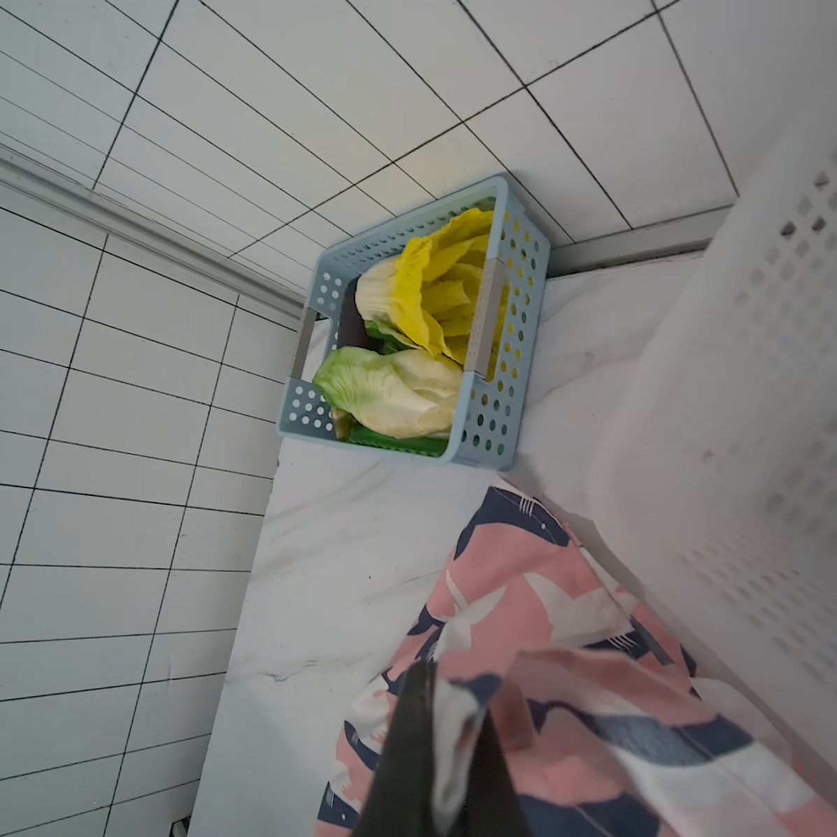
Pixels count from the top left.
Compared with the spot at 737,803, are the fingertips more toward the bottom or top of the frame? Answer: top
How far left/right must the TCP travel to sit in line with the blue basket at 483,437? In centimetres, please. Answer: 2.6 to the right
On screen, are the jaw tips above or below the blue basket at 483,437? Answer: below
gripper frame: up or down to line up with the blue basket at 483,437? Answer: down
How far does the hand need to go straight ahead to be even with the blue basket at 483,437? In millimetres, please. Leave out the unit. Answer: 246
